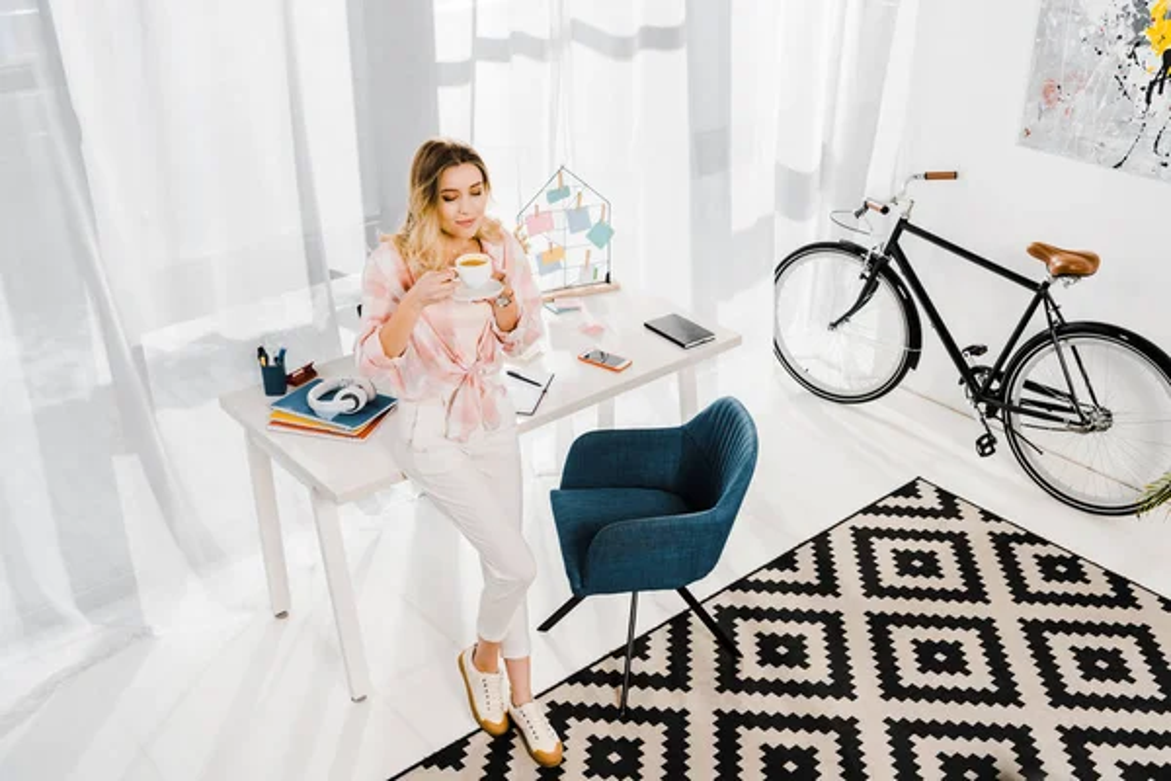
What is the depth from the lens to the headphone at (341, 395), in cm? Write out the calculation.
Edges: (307, 404), (373, 388)
Physical size across the line of sight ≈ 16.6 cm
Apparent size = √((373 - 307)² + (404 - 388)²) = 68 px
Focal length ≈ 1190 px
Distance from the camera = focal length · physical size / apparent size = 1190 · 16.6 / 68 = 290.5 cm
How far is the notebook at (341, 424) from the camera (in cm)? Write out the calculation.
Edges: (278, 399), (388, 413)
Physical size across the line of sight ≈ 27.2 cm
Apparent size = √((388 - 278)² + (413 - 399)²) = 111 px
Distance from the camera = focal length · physical size / apparent size = 1190 · 27.2 / 111 = 291.6 cm
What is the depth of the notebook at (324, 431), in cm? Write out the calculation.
Edges: (267, 425), (379, 424)
Physical size across the line of sight ≈ 26.9 cm
Apparent size = √((379 - 267)² + (425 - 424)²) = 112 px
Distance from the camera = focal length · physical size / apparent size = 1190 · 26.9 / 112 = 285.8 cm
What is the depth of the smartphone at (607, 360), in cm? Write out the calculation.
Edges: (581, 353), (628, 367)
Physical size across the line of sight ≈ 12.8 cm
Apparent size = √((628 - 581)² + (367 - 353)²) = 49 px
Distance from the camera = focal length · physical size / apparent size = 1190 · 12.8 / 49 = 310.9 cm
